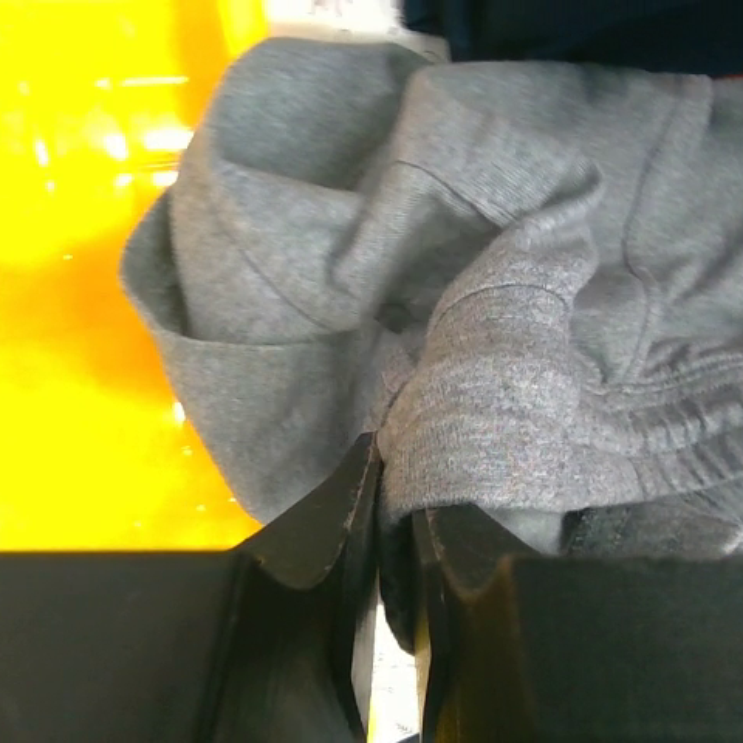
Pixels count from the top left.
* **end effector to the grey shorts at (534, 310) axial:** 1.7 cm
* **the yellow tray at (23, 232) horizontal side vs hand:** left
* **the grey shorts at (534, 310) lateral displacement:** right by 3.2 cm
